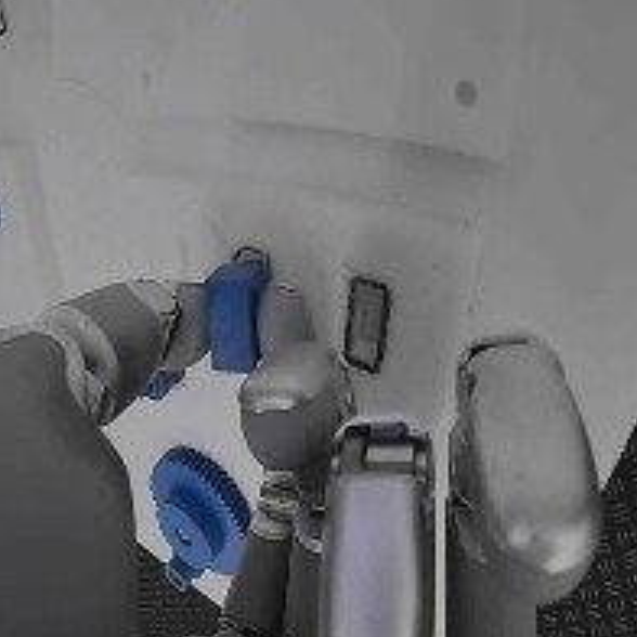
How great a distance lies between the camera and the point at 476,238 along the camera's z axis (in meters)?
0.105

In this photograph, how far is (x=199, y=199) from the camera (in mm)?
131

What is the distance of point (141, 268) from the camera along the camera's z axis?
6.18 inches

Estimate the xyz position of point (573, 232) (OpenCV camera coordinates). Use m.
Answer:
(0.059, -0.017, 0.096)

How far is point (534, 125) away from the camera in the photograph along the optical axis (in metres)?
0.092

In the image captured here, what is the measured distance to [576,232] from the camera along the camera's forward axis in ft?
0.312

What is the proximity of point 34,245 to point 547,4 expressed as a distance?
0.660 ft

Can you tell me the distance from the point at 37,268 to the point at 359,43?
0.542 ft

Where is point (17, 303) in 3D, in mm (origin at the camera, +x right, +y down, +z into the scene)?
(-157, -10, 200)

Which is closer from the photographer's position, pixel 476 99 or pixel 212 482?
pixel 476 99

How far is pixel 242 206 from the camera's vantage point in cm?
12.6

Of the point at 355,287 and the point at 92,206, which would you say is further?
the point at 92,206

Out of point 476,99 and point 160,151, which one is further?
point 160,151

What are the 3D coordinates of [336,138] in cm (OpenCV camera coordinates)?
(0.5, -3.7, 11.2)

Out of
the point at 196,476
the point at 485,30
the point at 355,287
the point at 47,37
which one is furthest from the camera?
the point at 196,476

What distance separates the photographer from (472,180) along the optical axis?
10.2cm

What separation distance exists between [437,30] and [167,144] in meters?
0.087

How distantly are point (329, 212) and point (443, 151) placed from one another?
0.031 meters

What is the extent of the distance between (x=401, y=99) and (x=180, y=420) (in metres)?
0.146

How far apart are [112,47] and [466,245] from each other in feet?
0.390

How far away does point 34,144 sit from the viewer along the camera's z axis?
163 mm

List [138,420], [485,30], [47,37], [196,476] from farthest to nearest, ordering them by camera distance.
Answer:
[138,420]
[196,476]
[47,37]
[485,30]

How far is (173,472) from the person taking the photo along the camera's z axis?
7.45 inches
